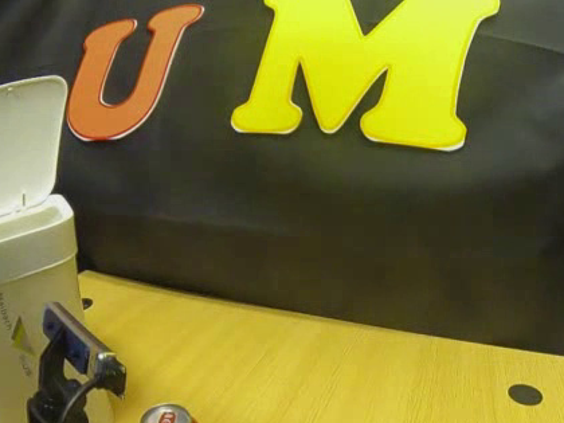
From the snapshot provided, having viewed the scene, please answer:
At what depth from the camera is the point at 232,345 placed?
2.283ft

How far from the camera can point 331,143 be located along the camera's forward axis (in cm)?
64.0

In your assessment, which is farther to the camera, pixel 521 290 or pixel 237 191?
pixel 237 191

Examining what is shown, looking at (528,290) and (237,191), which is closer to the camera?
(528,290)

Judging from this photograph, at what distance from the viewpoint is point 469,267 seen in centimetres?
60.8

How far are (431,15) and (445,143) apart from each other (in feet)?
0.754

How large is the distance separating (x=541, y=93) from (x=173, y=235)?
661mm

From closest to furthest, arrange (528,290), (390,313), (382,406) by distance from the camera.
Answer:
(382,406)
(528,290)
(390,313)

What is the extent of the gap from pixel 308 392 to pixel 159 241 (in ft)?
1.454

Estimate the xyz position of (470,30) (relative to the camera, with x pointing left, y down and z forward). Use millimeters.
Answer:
(-222, -312, 536)

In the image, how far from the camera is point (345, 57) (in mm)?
610

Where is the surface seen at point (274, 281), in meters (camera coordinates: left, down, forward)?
(0.013, 0.134, 0.750)

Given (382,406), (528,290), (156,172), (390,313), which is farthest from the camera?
(156,172)

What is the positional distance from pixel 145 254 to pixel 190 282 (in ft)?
0.399

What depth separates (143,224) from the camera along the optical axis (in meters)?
0.823

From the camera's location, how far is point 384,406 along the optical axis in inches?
20.33

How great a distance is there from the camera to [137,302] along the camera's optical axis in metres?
0.868

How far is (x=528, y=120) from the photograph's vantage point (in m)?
0.521

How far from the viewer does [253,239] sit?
0.736m

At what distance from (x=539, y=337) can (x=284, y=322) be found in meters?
0.463

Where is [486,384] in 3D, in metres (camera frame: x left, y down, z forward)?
(-0.298, 0.296, 0.539)

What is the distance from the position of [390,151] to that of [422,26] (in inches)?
8.73
